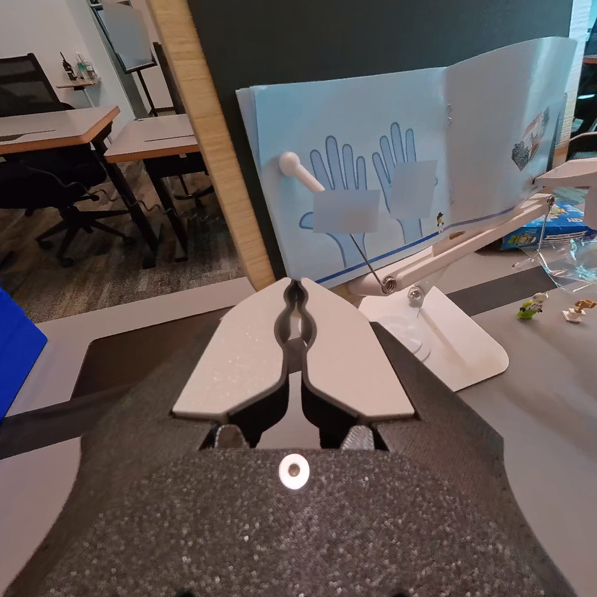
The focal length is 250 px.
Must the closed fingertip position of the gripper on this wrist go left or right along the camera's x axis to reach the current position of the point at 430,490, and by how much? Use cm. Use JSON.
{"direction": "right", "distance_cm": 2.6}

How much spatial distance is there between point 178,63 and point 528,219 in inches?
10.18

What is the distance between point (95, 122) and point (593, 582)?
1.880 meters

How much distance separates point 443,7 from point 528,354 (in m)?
0.349

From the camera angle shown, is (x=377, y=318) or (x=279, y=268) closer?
(x=279, y=268)

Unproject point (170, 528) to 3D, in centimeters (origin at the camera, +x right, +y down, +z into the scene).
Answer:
(-2.1, 3.8, 4.1)

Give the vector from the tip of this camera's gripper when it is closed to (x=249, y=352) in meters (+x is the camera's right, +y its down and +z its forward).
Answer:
(-0.014, 0.027, -0.063)

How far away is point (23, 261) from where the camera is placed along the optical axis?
5.721ft

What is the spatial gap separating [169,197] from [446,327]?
69.30 inches

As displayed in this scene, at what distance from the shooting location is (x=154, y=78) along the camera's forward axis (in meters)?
4.365

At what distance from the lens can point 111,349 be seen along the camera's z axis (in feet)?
1.122

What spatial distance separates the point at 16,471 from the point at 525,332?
594 mm

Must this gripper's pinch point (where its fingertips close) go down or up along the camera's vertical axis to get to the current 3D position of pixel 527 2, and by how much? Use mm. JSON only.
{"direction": "up", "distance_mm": 180}

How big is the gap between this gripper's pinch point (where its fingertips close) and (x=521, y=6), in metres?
0.228

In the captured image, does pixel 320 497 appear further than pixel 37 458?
No

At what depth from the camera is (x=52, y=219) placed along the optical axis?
2.194 meters

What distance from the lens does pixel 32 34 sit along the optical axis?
2579mm

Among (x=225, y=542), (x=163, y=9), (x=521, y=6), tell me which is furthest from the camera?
(x=521, y=6)

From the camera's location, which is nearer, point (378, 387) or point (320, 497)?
point (320, 497)

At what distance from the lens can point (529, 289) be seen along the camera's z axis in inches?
15.05

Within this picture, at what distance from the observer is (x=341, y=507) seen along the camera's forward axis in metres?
0.044

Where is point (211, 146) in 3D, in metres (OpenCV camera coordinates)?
(-0.040, -0.069, 0.114)

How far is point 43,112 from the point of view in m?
1.564

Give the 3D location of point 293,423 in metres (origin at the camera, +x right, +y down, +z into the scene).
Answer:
(-0.005, 0.132, 0.266)

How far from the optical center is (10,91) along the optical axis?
1484mm

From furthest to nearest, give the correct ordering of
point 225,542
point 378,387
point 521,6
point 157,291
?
point 157,291
point 521,6
point 378,387
point 225,542

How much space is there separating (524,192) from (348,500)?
0.852 ft
